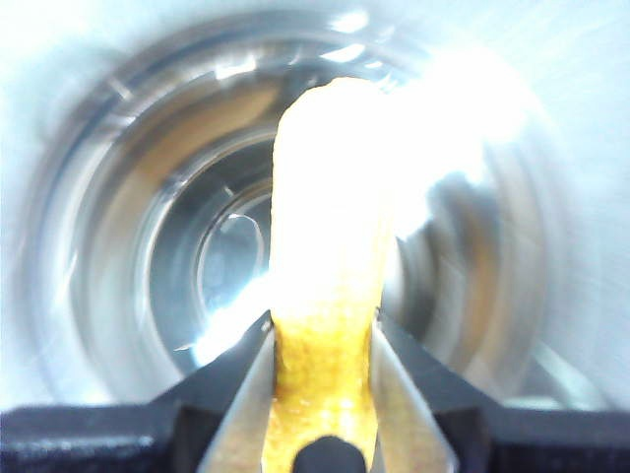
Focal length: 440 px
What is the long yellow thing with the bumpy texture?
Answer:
It looks like a corn cob.
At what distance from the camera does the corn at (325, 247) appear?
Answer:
About 11.5cm.
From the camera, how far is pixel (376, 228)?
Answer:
About 11.8cm.
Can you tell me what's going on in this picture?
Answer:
A gripper is holding a yellow object that looks like a corn cob above a shiny, round metal container, with very bright light washing out part of the view.
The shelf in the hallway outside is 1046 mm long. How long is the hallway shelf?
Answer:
The hallway shelf is 1046 mm long.
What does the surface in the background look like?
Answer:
It is a pale, bluish-white surface that looks blurry and brightly lit.
